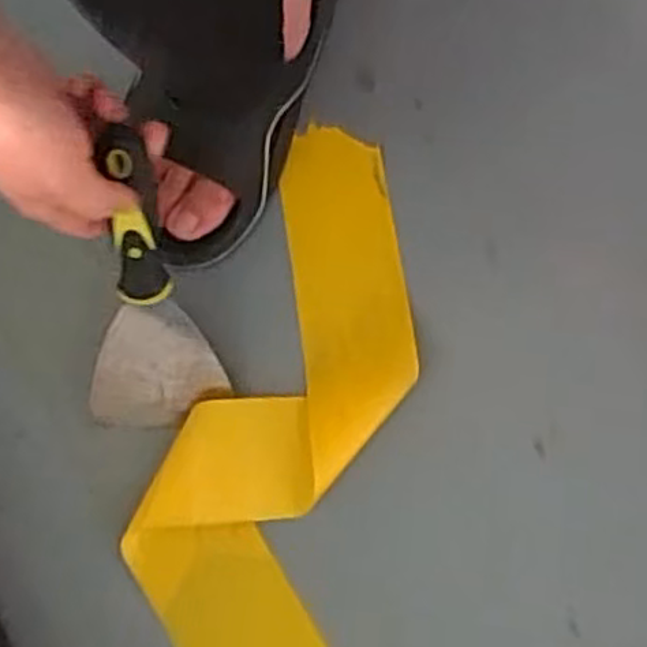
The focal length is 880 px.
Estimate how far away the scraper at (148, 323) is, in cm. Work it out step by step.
Endpoints: (131, 124), (125, 428)
Actual span ≈ 18.9 cm
Apparent span = √((131 - 125)² + (428 - 124)²) = 304 px
Depth = focal length × actual span / apparent span = 880 × 18.9 / 304 = 54.7 cm
